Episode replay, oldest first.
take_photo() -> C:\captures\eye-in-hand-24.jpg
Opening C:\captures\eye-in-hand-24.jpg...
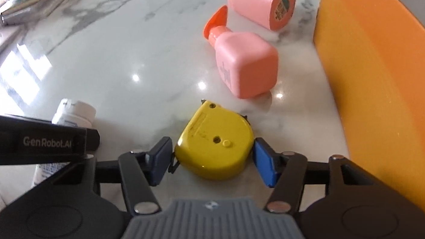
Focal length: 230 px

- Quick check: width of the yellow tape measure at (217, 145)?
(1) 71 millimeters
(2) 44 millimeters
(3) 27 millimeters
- 2
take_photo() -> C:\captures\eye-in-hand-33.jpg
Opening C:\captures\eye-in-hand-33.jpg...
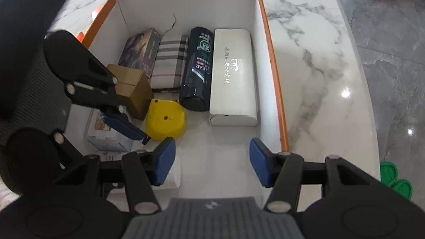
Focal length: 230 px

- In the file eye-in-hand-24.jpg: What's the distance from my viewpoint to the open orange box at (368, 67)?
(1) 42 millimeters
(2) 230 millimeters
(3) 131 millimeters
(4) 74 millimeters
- 3
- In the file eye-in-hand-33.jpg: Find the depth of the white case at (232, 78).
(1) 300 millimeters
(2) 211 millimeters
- 1
